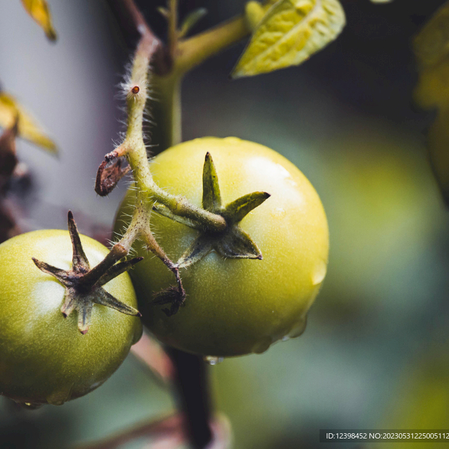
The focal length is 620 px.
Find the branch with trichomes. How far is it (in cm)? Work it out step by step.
Position in the image: (144, 179)
Opposite edges: (144, 30), (169, 313)
Apparent size = √((169 - 144)² + (313 - 30)²) = 284 px
Real size ≈ 7.0 cm
Depth = focal length × real size / apparent size = 620 × 7.0 / 284 = 15.3 cm
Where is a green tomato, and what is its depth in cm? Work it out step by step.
Position in the image: (230, 283)
Opposite edges: (222, 355), (248, 143)
Apparent size = √((248 - 222)² + (355 - 143)²) = 214 px
Real size ≈ 5.6 cm
Depth = focal length × real size / apparent size = 620 × 5.6 / 214 = 16.2 cm
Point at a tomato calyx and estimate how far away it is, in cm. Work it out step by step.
Position in the image: (212, 238)
Opposite edges: (166, 313), (252, 192)
Apparent size = √((252 - 166)² + (313 - 192)²) = 148 px
Real size ≈ 3.7 cm
Depth = focal length × real size / apparent size = 620 × 3.7 / 148 = 15.5 cm
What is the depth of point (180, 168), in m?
0.166
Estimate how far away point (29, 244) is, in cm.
15.6
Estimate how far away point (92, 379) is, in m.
0.153
